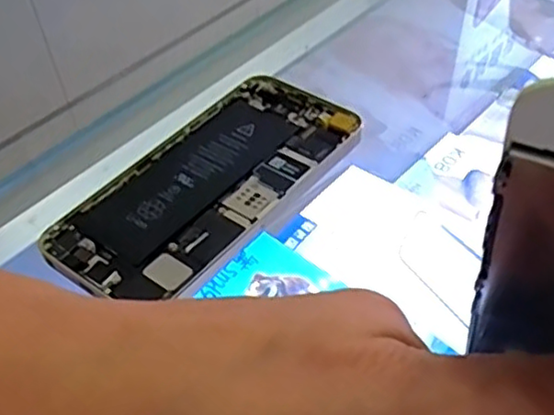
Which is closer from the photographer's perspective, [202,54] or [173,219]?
[173,219]

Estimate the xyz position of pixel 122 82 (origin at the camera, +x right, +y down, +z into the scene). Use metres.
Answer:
(-0.068, -0.054, 0.300)

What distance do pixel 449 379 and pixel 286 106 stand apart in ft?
0.63

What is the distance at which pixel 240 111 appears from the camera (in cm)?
27.8

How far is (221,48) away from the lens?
321mm

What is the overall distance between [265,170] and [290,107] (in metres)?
0.04

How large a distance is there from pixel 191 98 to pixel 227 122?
1.44 inches

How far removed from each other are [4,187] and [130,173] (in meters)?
0.05

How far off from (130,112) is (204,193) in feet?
0.23

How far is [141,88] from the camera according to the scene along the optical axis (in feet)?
0.98

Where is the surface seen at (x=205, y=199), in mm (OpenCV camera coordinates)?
(-26, -2, 240)

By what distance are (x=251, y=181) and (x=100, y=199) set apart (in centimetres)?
5.6

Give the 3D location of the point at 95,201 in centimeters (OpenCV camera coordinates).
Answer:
(-6.7, -0.1, 24.3)

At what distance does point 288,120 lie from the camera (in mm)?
273

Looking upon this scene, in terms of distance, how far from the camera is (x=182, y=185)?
0.25 m

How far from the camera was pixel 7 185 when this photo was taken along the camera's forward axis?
0.26m

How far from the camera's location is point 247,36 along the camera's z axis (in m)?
0.33

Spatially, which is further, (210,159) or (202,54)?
(202,54)

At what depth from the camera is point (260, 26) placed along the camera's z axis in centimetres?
33.4

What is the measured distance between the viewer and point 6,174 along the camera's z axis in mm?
265
